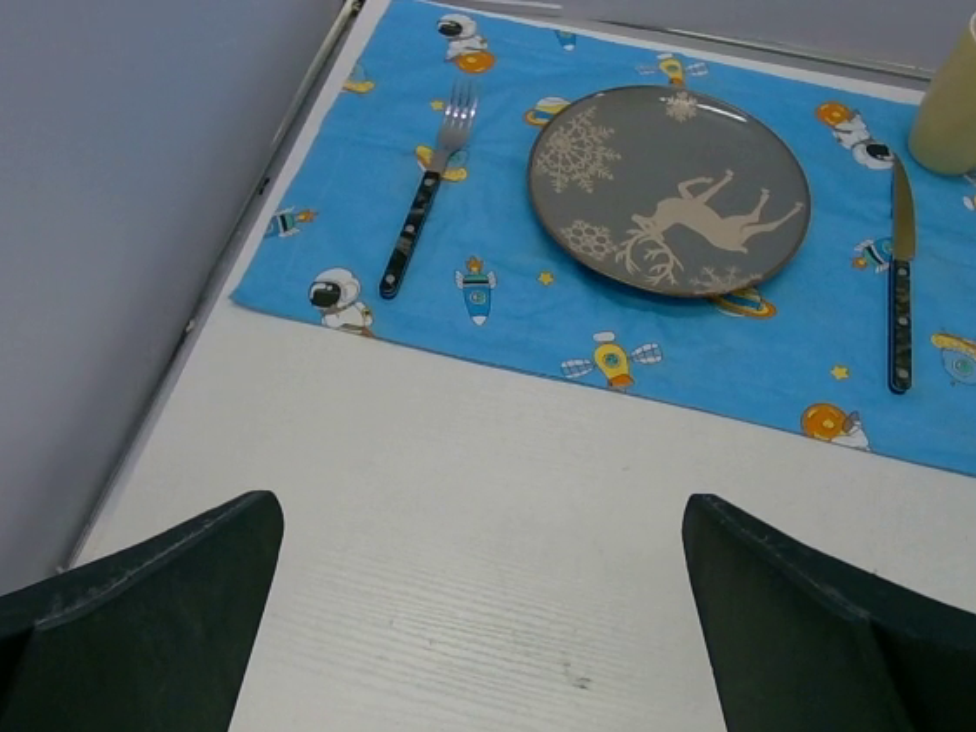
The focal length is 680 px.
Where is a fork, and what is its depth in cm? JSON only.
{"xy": [420, 200], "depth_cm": 50.2}
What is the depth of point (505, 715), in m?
0.355
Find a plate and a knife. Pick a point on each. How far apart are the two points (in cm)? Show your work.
Plate: pixel (668, 188), depth ≈ 52.1 cm
Knife: pixel (900, 279), depth ≈ 49.2 cm
Gap across the image ≈ 17.9 cm
Depth gap = 52.1 - 49.2 = 2.9 cm
Total distance = √(gap across the image² + depth gap²) = √(17.9² + 2.9²) = 18.1 cm
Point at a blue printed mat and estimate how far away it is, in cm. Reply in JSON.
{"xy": [776, 374], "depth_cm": 45.6}
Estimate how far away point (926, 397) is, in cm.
45.4
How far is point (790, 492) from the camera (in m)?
0.419
